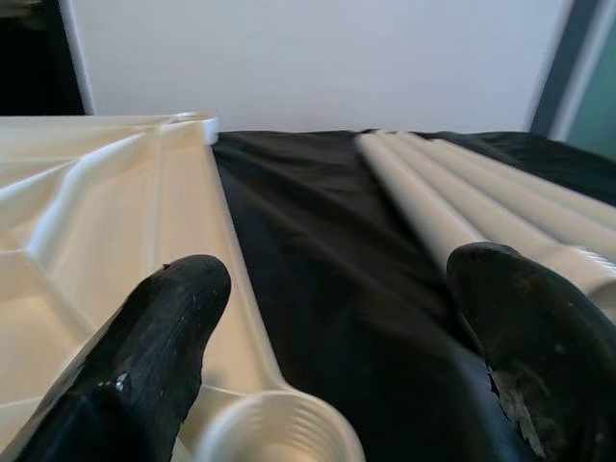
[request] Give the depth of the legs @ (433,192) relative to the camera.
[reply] The camera is 34.9 cm from the legs @ (433,192).
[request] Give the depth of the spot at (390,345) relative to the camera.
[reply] The camera is 17.9 cm from the spot at (390,345).
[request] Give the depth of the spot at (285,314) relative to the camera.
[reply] The camera is 19.9 cm from the spot at (285,314).
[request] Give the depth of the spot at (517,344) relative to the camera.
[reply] The camera is 7.3 cm from the spot at (517,344).
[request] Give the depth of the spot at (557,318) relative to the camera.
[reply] The camera is 6.5 cm from the spot at (557,318).
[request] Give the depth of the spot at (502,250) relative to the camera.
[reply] The camera is 8.5 cm from the spot at (502,250).
